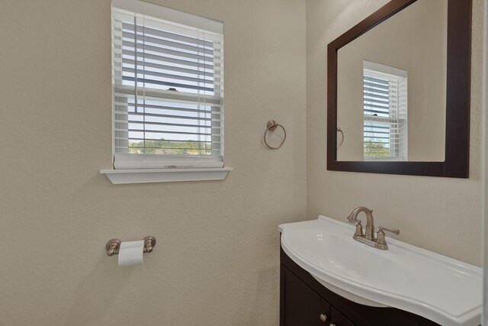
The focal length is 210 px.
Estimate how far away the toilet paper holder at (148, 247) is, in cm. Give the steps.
Endpoints: (105, 247), (156, 243)
Real size ~ 25.6 cm
Size in the image = sqrt((156 - 105)**2 + (247 - 243)**2) = 51 px
Depth = focal length * real size / size in the image = 210 * 25.6 / 51 = 105.4 cm
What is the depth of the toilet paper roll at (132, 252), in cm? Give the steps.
Endpoints: (118, 252), (143, 252)
Real size ~ 11.9 cm
Size in the image = 143 - 118 = 25 px
Depth = focal length * real size / size in the image = 210 * 11.9 / 25 = 100.0 cm
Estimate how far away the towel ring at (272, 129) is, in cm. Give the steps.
Endpoints: (274, 120), (274, 149)
Real size ~ 19.7 cm
Size in the image = 149 - 120 = 29 px
Depth = focal length * real size / size in the image = 210 * 19.7 / 29 = 142.7 cm
